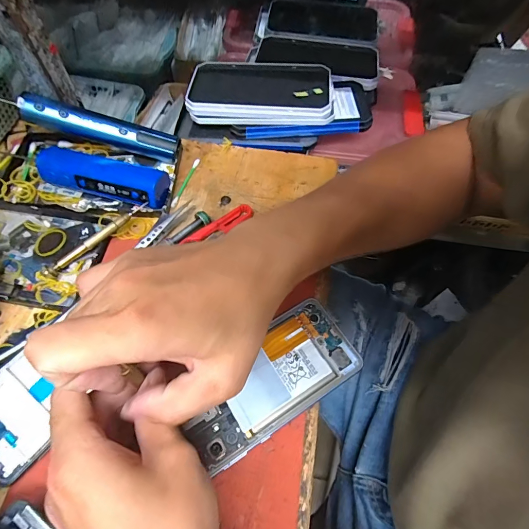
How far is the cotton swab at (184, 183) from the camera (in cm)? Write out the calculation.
Opposite edges: (199, 158), (171, 207)
Real size parallel to the image plane ≈ 6.3 cm
Size in pixels = sqrt((199 - 171)^2 + (207 - 158)^2) = 56 px
Focal length ≈ 350 px
Distance from the camera = focal length * real size / size in pixels = 350 * 6.3 / 56 = 39.4 cm
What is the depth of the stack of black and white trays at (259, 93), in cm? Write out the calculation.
Opposite edges: (186, 92), (332, 97)
Real size parallel to the image plane ≈ 18.6 cm
Size in pixels = sqrt((332 - 186)^2 + (97 - 92)^2) = 146 px
Distance from the camera = focal length * real size / size in pixels = 350 * 18.6 / 146 = 44.6 cm
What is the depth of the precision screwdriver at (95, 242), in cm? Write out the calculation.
Opposite edges: (48, 273), (146, 203)
Real size parallel to the image plane ≈ 11.4 cm
Size in pixels = sqrt((146 - 48)^2 + (273 - 203)^2) = 120 px
Distance from the camera = focal length * real size / size in pixels = 350 * 11.4 / 120 = 33.2 cm
